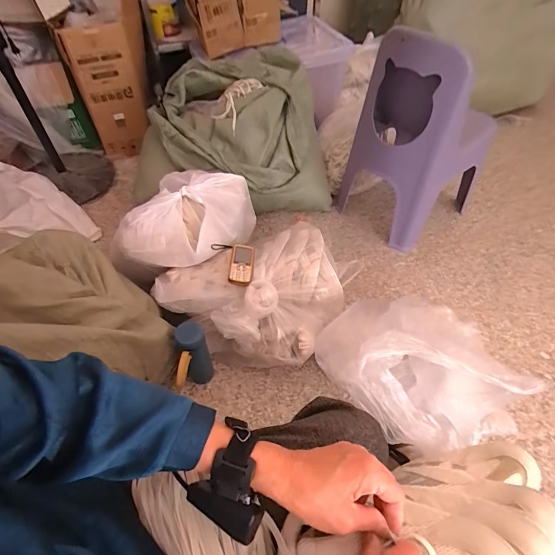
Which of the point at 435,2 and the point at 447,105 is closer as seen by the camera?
the point at 447,105

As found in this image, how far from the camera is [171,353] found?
31.36 inches

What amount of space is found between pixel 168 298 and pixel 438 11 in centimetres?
144.3

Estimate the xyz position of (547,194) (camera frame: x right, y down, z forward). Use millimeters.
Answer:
(1022, -304, 1397)

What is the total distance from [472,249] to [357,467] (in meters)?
1.132

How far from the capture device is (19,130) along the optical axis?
1.527 metres

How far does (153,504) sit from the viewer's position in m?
0.346

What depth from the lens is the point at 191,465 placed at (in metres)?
0.284

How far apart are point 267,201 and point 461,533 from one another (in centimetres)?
108.6

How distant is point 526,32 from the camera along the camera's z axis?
142.2 centimetres

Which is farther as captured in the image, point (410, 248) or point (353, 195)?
point (353, 195)

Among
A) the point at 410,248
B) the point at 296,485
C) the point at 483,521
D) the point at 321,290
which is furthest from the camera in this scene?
the point at 410,248

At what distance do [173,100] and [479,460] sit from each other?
1.274 metres

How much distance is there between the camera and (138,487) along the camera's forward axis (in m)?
0.365

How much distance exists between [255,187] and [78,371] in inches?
37.02

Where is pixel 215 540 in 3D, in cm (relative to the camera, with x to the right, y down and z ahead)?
(-6.2, 26.3, 32.0)

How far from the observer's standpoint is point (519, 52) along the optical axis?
4.694 feet

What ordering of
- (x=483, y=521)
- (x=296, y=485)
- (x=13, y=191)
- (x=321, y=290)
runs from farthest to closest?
1. (x=13, y=191)
2. (x=321, y=290)
3. (x=483, y=521)
4. (x=296, y=485)

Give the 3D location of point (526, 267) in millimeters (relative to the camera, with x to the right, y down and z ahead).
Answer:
(811, -23, 1173)

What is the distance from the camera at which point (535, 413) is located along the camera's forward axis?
2.791 feet

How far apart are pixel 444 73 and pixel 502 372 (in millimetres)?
741

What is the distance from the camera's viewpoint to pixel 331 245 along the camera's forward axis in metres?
1.202

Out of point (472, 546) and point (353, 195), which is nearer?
point (472, 546)
